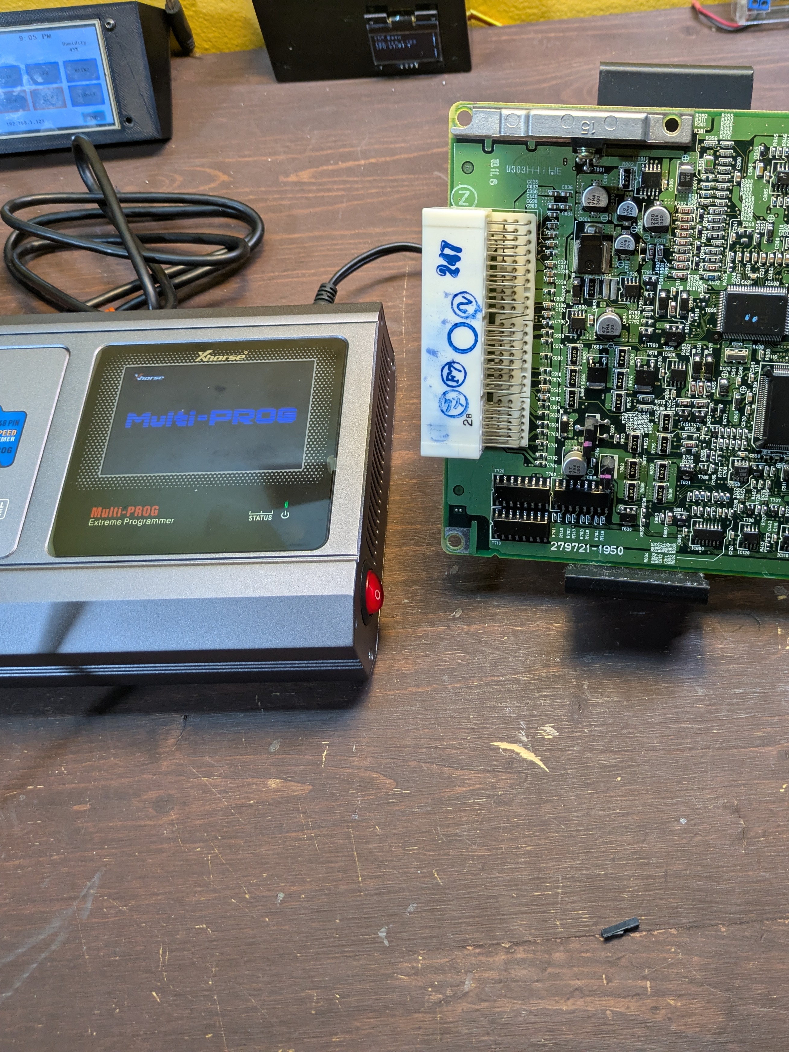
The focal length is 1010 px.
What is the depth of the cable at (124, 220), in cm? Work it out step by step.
Edges: (4, 222), (263, 222)
True size ≈ 12.0 cm
Apparent size = 263 − 4 = 259 px
Distance from the camera = focal length × true size / apparent size = 1010 × 12.0 / 259 = 46.8 cm
